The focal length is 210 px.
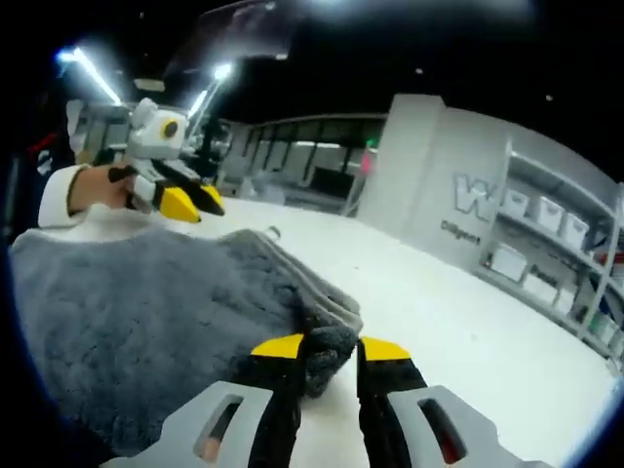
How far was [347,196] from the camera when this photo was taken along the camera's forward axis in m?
2.916

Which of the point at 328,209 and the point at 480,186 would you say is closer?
the point at 480,186

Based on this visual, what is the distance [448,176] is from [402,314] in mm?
2548

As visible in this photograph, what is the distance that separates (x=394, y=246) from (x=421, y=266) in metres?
0.191

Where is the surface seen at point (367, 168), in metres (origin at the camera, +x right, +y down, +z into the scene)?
(0.568, -0.992, 2.612)

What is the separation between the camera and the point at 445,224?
2.215 meters

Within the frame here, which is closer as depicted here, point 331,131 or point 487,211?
point 487,211

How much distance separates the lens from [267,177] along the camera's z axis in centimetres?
235.9

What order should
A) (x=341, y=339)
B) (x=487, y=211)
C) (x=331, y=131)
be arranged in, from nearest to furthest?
(x=341, y=339) < (x=487, y=211) < (x=331, y=131)

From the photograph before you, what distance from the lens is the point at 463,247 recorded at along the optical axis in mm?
2071

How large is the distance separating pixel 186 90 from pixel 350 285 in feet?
18.840

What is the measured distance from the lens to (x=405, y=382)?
2.36 inches

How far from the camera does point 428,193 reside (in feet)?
7.612

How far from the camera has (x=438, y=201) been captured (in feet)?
7.383

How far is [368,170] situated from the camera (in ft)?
8.631

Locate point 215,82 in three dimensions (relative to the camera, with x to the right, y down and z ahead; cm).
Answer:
(-30.4, -44.8, 38.9)

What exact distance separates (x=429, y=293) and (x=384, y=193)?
2.403m

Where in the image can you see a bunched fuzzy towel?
(127, 311)
